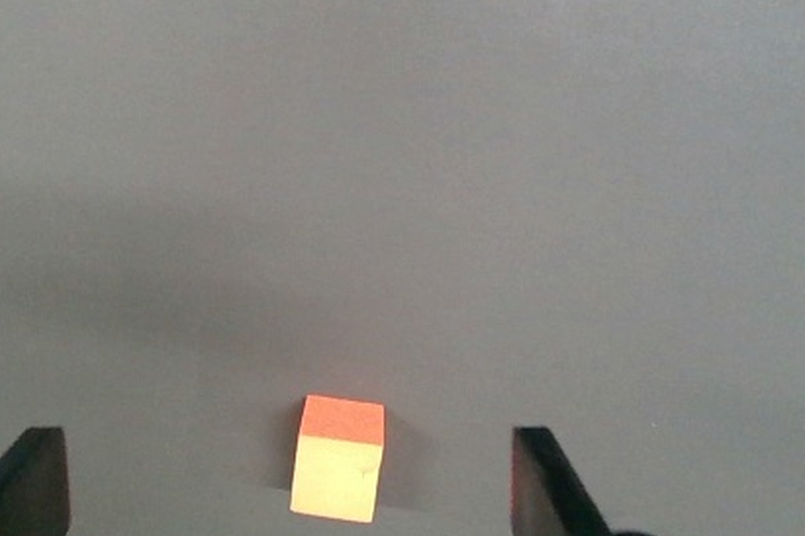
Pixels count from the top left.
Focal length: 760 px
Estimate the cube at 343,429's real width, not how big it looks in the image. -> Probably around 6.1 cm.
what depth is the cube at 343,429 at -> The camera is 55.2 cm from the cube at 343,429.
